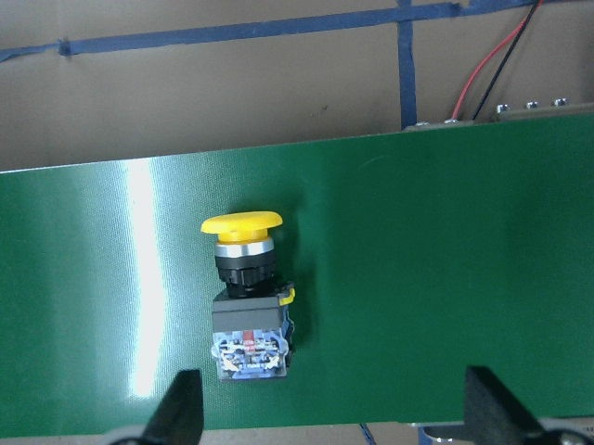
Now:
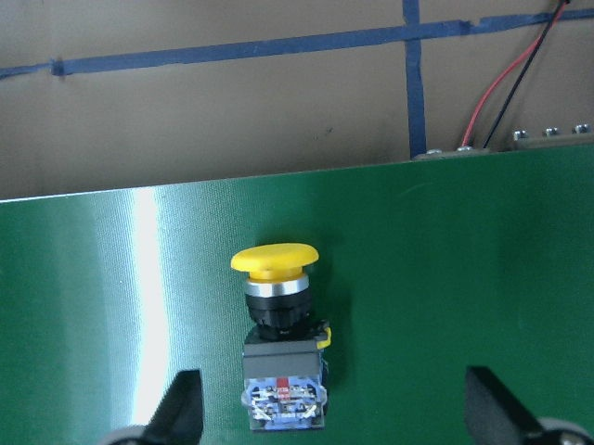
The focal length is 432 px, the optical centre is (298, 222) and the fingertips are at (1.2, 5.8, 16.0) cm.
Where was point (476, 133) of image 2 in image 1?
[465, 109]
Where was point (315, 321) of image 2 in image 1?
[281, 282]
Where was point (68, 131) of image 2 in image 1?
[74, 108]
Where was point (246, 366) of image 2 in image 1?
[215, 321]
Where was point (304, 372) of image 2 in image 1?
[268, 326]
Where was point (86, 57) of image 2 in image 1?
[93, 37]
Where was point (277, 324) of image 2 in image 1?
[242, 282]
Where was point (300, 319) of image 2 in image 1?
[264, 278]
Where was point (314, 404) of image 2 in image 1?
[277, 356]
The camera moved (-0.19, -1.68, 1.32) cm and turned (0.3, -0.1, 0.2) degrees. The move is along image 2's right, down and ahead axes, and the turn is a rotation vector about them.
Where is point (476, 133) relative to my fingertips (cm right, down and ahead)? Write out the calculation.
Match in image 1: (465, 109)
Lens distortion: small
Corrected for the turn = (465, 109) rotated by (-0.3, 0.1, -0.2) degrees = (465, 111)
Parallax in y = 111 - 133 = -22 px
Pixels from centre = 111 - 222 = -111 px
Depth = (focal length * move down - pixels from centre * move ahead) / parallax = (432 * (-1.68) - (-111) * 1.32) / (-22) = (-725.76 - (-146.52)) / (-22) = -579.24 / (-22) = 26.3 cm
Right of the camera = (x - centre x) * depth / focal length = (476 - 298) * 26.3 / 432 = 10.8 cm
Down from the camera = (y - centre y) * depth / focal length = (133 - 222) * 26.3 / 432 = -5.4 cm
Offset = (right, down, depth) - fingertips = (10.8, -5.4, 26.3) - (1.2, 5.8, 16.0) = (9.6, -11.2, 10.3) cm
Would the fingertips close on that exact spot? no
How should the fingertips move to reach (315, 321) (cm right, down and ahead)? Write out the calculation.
Match in image 1: (281, 282)
Lens distortion: small
Corrected for the turn = (281, 282) rotated by (-0.3, 0.1, -0.2) degrees = (282, 284)
Parallax in y = 284 - 321 = -37 px
Pixels from centre = 284 - 222 = 62 px
Depth = (focal length * move down - pixels from centre * move ahead) / parallax = (432 * (-1.68) - 62 * 1.32) / (-37) = (-725.76 - 81.84) / (-37) = -807.6 / (-37) = 21.8 cm
Right of the camera = (x - centre x) * depth / focal length = (315 - 298) * 21.8 / 432 = 0.9 cm
Down from the camera = (y - centre y) * depth / focal length = (321 - 222) * 21.8 / 432 = 5.0 cm
Offset = (right, down, depth) - fingertips = (0.9, 5.0, 21.8) - (1.2, 5.8, 16.0) = (-0.3, -0.8, 5.8) cm
Would the fingertips close on that exact spot? no
